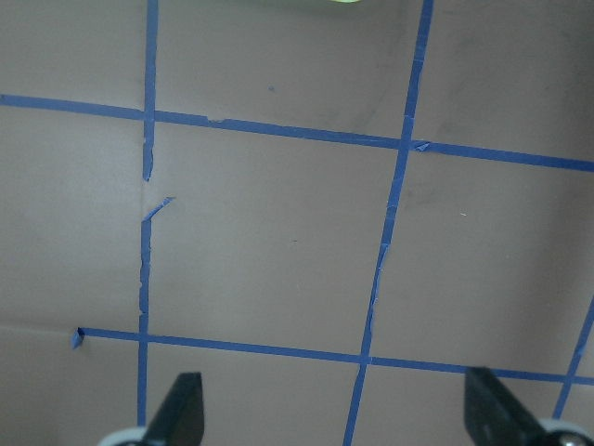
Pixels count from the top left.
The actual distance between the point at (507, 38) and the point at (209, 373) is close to 45.0 cm.
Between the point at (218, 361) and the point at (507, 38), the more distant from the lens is the point at (218, 361).
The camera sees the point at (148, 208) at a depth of 42.7 cm.
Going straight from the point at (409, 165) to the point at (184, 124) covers 21.8 cm.
